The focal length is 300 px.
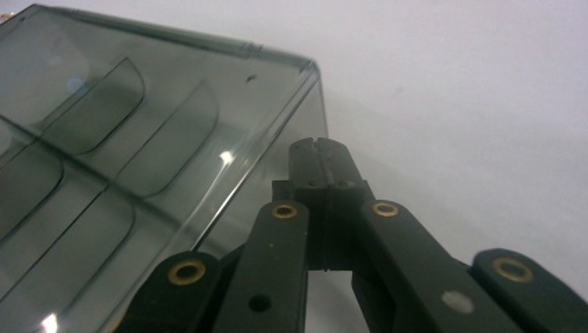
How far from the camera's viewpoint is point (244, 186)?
0.125 metres

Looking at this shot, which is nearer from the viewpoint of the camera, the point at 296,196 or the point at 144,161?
the point at 296,196

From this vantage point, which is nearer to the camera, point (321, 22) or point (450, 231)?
point (450, 231)

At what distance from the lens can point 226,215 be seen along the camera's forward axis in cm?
12.0

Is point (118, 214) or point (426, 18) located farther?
point (426, 18)

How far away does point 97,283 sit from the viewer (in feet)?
0.356

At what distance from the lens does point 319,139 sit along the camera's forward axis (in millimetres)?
114

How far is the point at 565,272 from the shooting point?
9.3cm

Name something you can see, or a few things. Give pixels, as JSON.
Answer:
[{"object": "smoky clear compartment box", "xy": [103, 132]}]

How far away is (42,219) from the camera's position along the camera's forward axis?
0.457ft

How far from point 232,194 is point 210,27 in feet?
0.488

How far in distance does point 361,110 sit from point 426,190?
0.050 metres

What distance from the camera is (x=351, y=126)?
0.461 ft

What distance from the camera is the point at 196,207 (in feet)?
0.408

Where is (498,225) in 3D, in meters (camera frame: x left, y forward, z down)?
(-0.071, 0.104, 0.021)

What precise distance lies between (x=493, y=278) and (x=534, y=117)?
0.104 metres

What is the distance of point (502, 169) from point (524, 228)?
0.078ft

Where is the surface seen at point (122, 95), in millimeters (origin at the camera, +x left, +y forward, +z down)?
(105, 185, -44)
